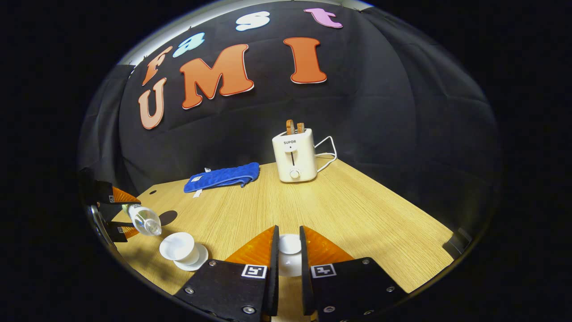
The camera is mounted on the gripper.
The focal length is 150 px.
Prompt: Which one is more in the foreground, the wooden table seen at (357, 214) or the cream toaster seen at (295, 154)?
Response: Looks like the wooden table.

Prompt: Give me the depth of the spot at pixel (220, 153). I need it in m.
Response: That's 0.64 meters.

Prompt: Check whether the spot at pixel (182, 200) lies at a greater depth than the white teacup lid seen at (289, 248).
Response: Yes

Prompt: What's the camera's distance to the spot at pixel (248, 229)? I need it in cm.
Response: Approximately 26 centimeters.

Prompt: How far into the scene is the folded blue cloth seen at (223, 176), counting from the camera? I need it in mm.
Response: 539 millimeters or so.

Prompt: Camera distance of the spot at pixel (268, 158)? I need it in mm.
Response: Close to 678 millimeters.

